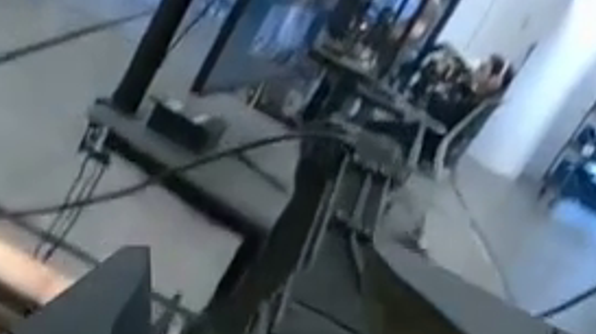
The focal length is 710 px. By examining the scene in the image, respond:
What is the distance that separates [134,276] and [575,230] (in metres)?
6.130

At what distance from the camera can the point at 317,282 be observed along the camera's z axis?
1.539 ft

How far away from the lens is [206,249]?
3255 millimetres

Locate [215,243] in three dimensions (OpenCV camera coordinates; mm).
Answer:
(-404, 363, 3376)

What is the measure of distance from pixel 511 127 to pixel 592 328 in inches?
66.40

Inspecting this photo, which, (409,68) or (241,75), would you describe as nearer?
(241,75)

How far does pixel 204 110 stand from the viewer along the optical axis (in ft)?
4.107

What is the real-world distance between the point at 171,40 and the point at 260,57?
17.5cm

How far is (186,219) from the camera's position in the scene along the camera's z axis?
3.414 meters

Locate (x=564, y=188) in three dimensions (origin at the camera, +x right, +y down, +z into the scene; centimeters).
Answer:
(200.9, 16.0, 581.5)

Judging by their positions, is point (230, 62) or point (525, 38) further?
point (525, 38)

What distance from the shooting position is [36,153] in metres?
3.131

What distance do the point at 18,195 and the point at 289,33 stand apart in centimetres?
179.7

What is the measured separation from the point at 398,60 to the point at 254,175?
378.8 cm

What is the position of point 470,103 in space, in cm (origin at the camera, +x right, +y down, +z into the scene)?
(108.6, -41.4, 477.6)

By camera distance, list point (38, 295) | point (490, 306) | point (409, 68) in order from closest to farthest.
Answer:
point (490, 306) < point (38, 295) < point (409, 68)

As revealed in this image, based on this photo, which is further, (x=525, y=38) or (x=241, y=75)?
(x=525, y=38)

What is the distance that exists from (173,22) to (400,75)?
147.62 inches

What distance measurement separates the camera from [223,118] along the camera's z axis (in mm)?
1303

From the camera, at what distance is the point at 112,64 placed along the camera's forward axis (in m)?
4.918

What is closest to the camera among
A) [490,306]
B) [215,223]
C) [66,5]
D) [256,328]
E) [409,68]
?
[490,306]

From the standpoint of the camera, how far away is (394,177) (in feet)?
1.884

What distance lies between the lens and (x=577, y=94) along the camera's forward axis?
5.766 meters
